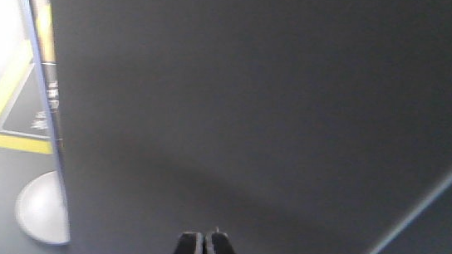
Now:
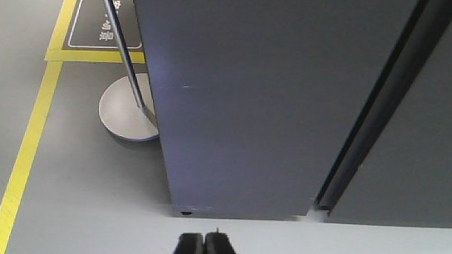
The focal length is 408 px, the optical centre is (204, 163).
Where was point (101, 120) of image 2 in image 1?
[19, 217]
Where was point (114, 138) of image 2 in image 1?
[28, 238]
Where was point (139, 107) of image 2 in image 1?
[62, 205]
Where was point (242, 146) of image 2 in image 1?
out of view
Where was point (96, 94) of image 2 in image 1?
[18, 186]
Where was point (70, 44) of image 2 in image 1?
out of view
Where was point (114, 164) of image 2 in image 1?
out of view
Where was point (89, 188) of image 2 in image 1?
out of view
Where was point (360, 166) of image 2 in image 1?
out of view
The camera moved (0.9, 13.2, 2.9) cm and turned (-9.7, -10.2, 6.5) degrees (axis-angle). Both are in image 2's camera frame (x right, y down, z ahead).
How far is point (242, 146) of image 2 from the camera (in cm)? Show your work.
Match in image 1: out of view, so can't triangulate
Estimated depth ≈ 83.1 cm
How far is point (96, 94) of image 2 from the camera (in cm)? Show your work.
Match in image 1: (18, 186)
Lens distortion: small
Corrected for the turn = (18, 186) rotated by (9.7, 10.2, -6.5) degrees = (100, 133)
Shift in y = 133 - 94 = 39 px
Pixels from centre = 133 - 163 = -30 px
Depth = (focal length · move down - pixels from centre · move ahead) / shift = (408 · 13.2 - (-30) · 2.9) / 39 = (5385.6 - (-87)) / 39 = 5472.6 / 39 = 140.3 cm
